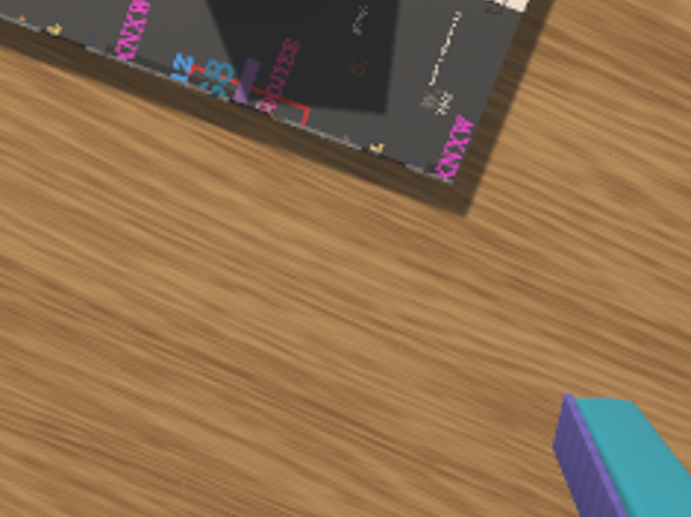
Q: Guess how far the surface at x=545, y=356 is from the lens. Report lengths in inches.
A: 13.3 inches.
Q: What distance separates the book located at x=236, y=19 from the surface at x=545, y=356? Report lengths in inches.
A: 5.2 inches.
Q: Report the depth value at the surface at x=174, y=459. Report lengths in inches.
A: 13.2 inches.
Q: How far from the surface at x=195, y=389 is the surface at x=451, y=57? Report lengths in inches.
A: 4.7 inches.
